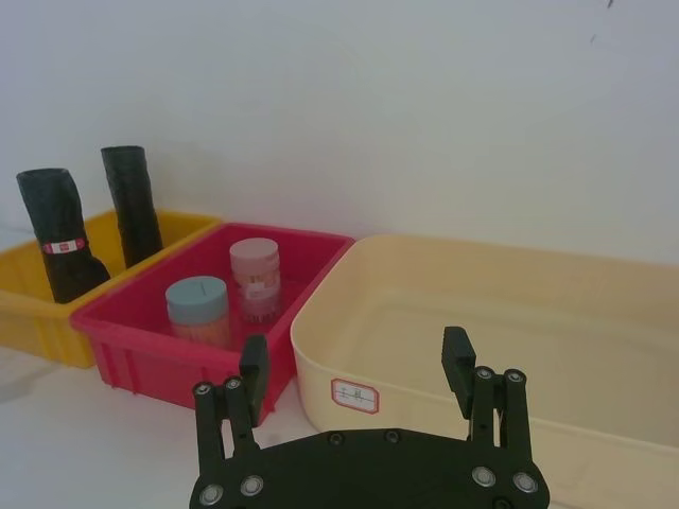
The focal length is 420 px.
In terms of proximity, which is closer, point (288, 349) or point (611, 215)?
point (288, 349)

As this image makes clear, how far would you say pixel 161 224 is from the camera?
22.01 inches

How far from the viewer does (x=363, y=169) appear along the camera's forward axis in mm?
460

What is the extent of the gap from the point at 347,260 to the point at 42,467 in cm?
29.0

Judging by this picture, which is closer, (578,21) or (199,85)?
(578,21)

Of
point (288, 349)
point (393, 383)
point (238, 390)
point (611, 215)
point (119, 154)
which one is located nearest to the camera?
point (238, 390)

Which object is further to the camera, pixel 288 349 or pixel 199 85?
pixel 199 85

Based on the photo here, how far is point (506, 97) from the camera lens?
38.5cm

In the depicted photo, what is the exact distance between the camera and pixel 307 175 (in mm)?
483

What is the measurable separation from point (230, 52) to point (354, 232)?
0.794ft

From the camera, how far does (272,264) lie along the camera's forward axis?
41.7cm

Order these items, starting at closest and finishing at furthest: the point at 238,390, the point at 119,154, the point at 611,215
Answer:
the point at 238,390 < the point at 611,215 < the point at 119,154

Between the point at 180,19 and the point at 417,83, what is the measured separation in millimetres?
272

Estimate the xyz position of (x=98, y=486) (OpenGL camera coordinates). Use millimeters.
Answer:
(-164, -157, -279)

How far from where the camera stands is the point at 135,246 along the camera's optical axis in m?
0.494

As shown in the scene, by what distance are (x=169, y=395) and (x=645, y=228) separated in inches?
17.82

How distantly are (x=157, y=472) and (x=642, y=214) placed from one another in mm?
463

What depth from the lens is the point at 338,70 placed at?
0.424m

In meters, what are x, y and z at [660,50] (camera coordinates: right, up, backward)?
(0.259, 0.166, -0.336)

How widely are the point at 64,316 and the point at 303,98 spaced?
1.013 ft

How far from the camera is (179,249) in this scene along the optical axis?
45.1 cm

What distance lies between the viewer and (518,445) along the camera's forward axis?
0.124m

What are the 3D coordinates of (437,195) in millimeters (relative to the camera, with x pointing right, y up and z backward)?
(103, 63, -445)
